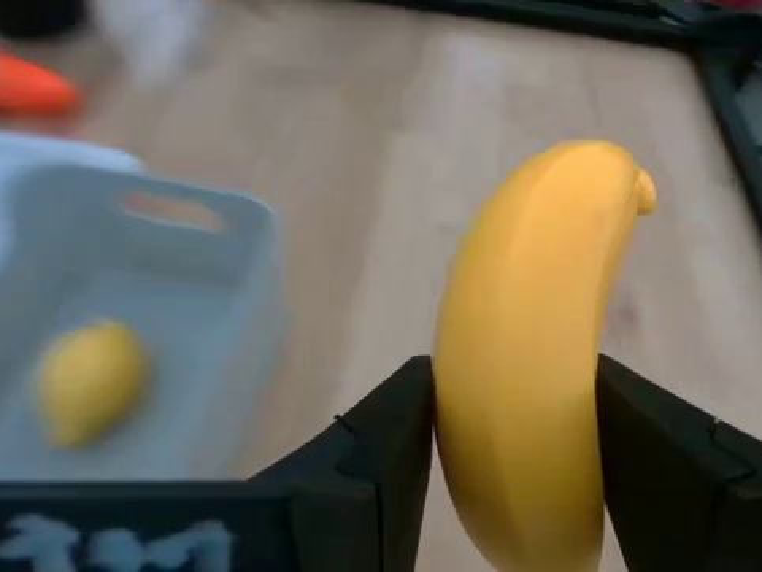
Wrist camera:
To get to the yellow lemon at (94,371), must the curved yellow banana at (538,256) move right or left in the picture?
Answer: left
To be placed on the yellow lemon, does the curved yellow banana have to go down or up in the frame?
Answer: down
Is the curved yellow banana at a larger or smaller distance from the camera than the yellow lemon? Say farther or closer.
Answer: closer
